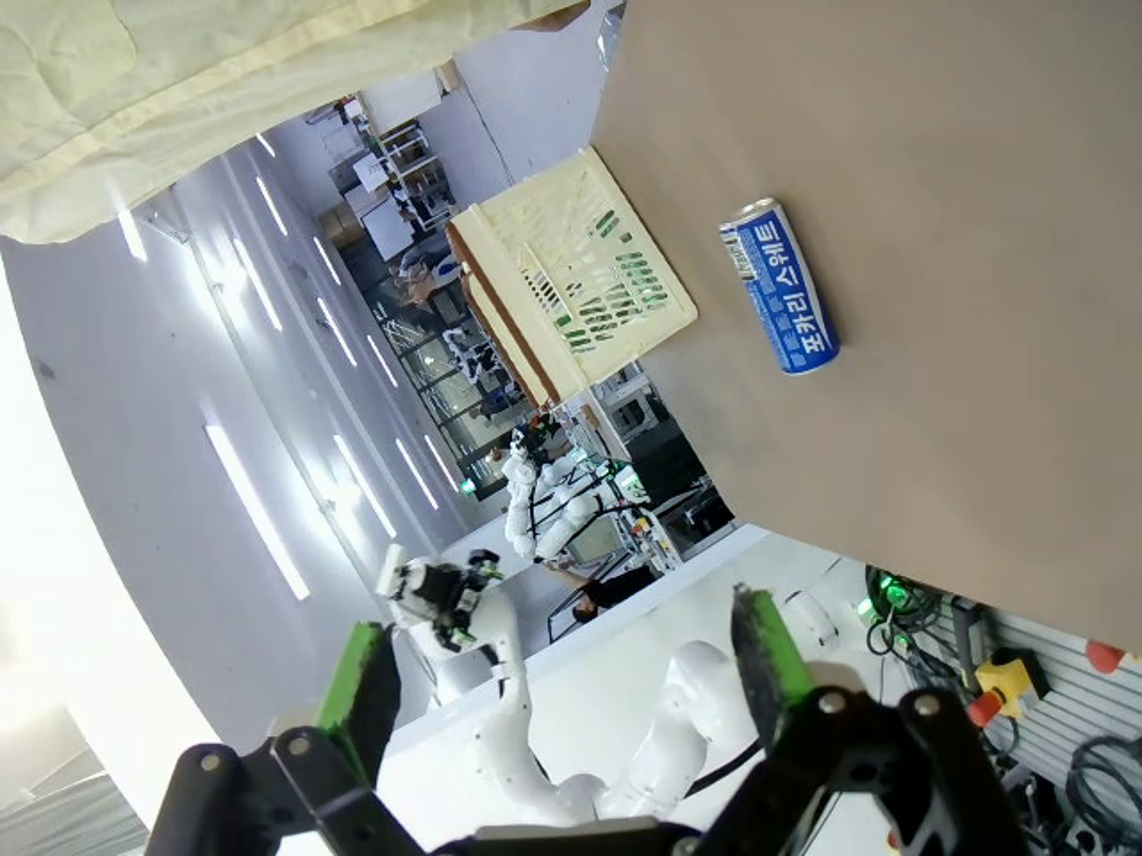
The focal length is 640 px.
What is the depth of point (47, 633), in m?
1.67
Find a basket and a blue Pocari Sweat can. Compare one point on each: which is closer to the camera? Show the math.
Basket: at (573, 289), depth ≈ 72.6 cm
Blue Pocari Sweat can: at (759, 239), depth ≈ 44.6 cm
Compare the depths: 44.6 < 72.6
Closer to the camera: blue Pocari Sweat can
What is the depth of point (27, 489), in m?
1.74
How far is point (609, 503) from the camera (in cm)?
326.1
